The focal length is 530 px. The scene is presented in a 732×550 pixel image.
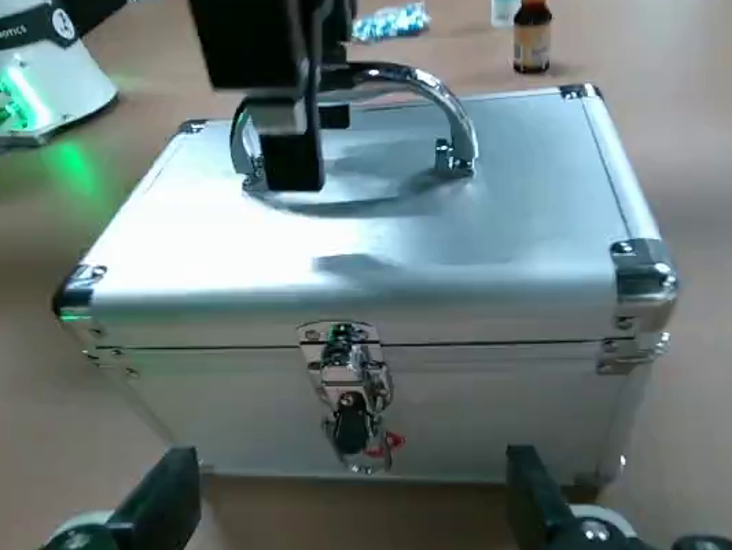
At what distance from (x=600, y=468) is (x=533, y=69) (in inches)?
20.23

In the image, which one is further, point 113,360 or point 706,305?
point 706,305

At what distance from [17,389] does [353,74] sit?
36.1cm

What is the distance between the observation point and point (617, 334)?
189 millimetres

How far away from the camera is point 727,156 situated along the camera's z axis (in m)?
0.462

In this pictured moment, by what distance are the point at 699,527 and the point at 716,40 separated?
61.7 cm

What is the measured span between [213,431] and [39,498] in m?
0.152

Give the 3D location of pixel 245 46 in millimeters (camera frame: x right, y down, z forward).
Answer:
(-34, -65, 152)

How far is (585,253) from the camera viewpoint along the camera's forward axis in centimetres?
18.8

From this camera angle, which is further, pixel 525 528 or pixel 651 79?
pixel 651 79

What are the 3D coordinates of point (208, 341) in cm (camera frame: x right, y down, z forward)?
(-6.4, 2.7, 21.9)

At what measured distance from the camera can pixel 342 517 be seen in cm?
29.2

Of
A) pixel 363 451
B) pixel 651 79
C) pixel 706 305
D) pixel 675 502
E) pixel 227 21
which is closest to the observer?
pixel 227 21

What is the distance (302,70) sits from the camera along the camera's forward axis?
0.162 meters

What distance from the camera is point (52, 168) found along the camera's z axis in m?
0.674

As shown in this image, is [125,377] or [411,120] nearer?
[125,377]

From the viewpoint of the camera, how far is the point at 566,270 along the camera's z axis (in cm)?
18.4

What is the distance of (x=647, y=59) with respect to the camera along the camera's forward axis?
0.620 meters

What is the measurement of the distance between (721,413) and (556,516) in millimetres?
253

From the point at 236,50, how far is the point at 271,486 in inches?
9.75

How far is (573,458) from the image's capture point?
254 millimetres

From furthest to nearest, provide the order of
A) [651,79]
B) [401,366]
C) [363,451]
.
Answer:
[651,79]
[363,451]
[401,366]

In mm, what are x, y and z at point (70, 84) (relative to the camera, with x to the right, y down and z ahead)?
(-401, -259, 731)
